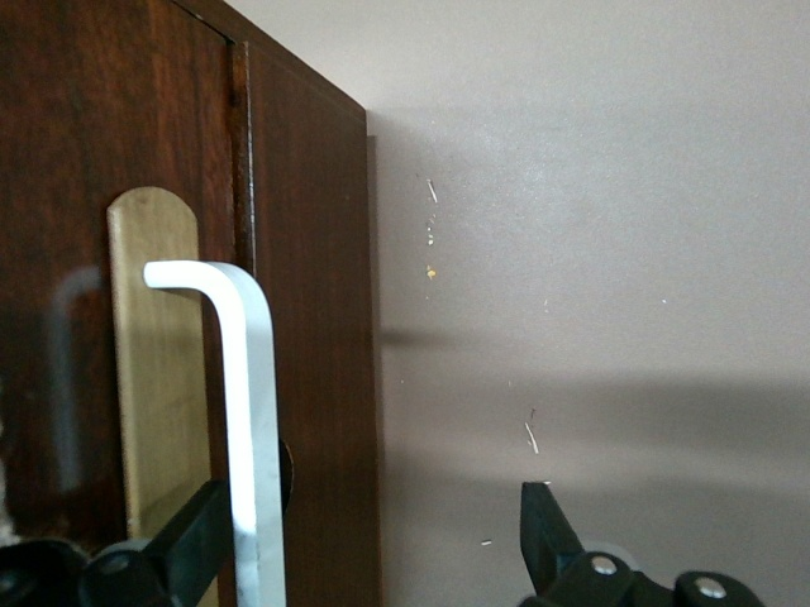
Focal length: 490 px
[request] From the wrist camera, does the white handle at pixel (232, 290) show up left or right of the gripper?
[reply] Left.
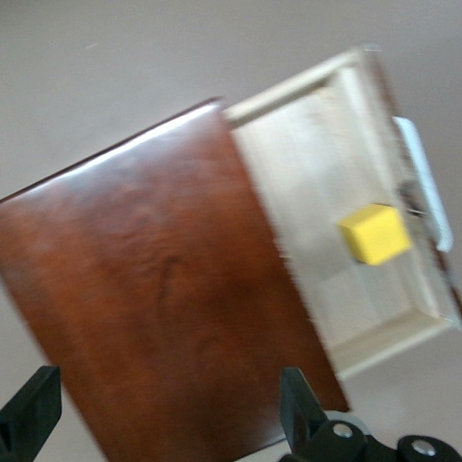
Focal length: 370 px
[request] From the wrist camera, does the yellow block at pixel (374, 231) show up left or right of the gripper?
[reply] Right.
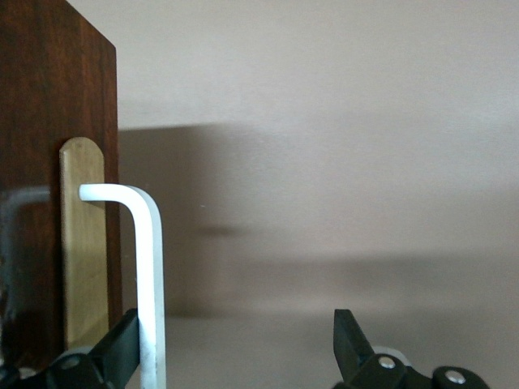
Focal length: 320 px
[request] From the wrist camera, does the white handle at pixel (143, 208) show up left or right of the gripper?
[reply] Left.
